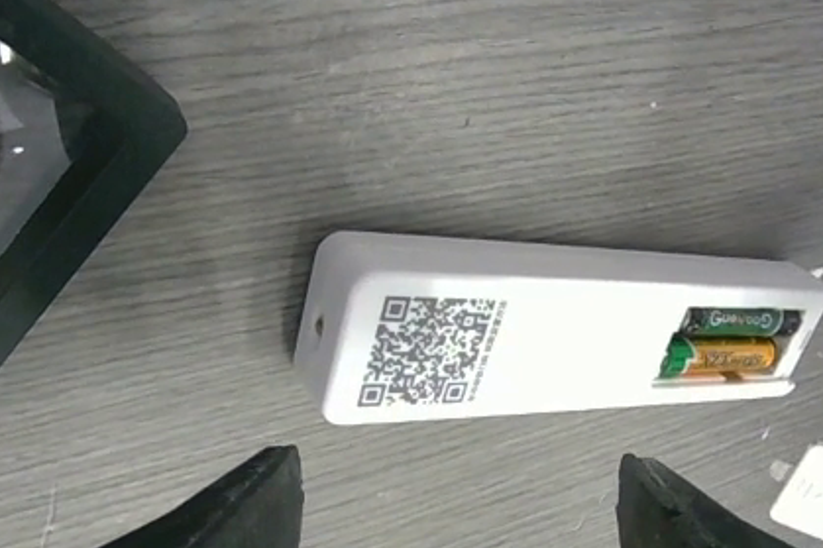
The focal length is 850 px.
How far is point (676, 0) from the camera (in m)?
0.181
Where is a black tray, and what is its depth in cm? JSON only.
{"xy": [40, 274], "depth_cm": 12.7}
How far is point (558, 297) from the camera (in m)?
0.181
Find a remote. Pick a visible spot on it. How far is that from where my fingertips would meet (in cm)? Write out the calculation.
Where the fingertips would meet: pixel (453, 468), depth ≈ 14.9 cm
Remote: pixel (552, 327), depth ≈ 18.5 cm
Forward = object depth - fingertip depth = 18.5 - 14.9 = 3.6 cm
Right of the fingertips ≈ 2.1 cm
Down from the fingertips ≈ -2.6 cm
Straight-line distance = sqrt(forward^2 + right^2 + down^2) = sqrt(3.6^2 + 2.1^2 + (-2.6)^2) = 4.9 cm
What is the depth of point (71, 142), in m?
0.132
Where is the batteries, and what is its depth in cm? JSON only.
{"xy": [727, 346], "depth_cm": 22.4}
